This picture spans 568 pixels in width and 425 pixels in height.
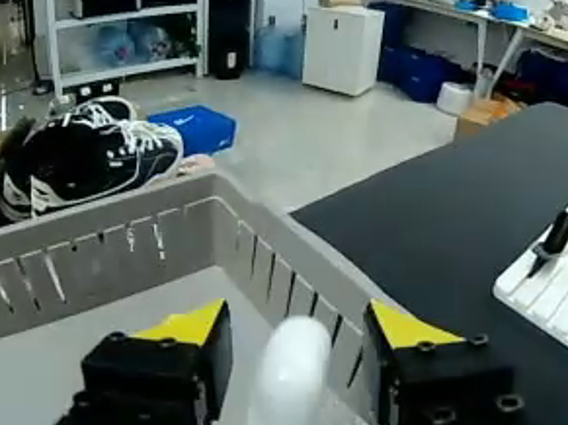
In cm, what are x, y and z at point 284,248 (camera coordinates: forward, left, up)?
(24.6, 0.0, -2.2)

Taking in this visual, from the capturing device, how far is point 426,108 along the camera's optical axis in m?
2.795

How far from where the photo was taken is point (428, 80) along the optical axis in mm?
2784

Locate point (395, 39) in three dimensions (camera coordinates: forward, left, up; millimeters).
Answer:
(3287, -976, 1496)

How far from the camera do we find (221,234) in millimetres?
308

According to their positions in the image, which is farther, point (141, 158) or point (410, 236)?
point (141, 158)

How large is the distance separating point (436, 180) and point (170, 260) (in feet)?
1.006

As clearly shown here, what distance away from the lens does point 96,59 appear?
271.9cm

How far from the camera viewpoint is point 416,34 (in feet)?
11.201

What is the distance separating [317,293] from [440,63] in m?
2.979

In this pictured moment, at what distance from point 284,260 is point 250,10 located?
3.263 m

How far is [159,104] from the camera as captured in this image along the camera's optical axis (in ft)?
8.542

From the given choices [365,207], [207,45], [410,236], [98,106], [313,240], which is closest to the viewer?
[313,240]

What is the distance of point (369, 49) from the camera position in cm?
271.0

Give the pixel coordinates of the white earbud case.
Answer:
(291,388)

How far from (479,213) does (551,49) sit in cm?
266.5

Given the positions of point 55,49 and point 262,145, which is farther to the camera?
point 55,49

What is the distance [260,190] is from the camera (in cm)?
182.4
